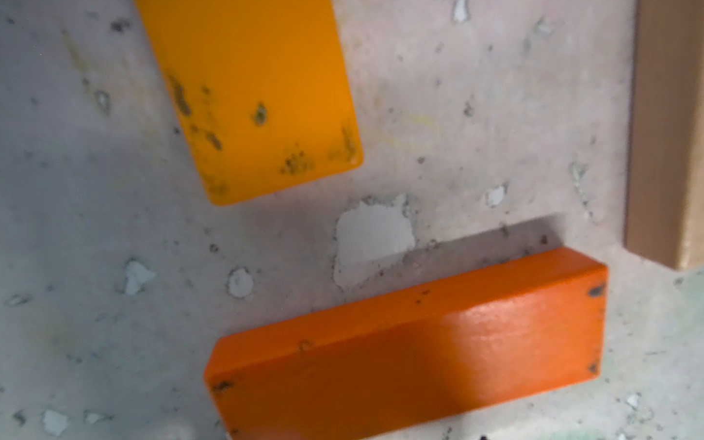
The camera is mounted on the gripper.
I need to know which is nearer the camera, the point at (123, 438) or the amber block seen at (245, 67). the amber block seen at (245, 67)
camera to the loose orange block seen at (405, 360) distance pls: about 6.9 centimetres
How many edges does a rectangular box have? A rectangular box has 12 edges.
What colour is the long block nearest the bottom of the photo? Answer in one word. Orange
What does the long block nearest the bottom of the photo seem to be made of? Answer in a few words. Painted wood
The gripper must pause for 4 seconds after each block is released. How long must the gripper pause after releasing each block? It must pause for 4 seconds.
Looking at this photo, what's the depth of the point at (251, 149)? about 5.6 centimetres
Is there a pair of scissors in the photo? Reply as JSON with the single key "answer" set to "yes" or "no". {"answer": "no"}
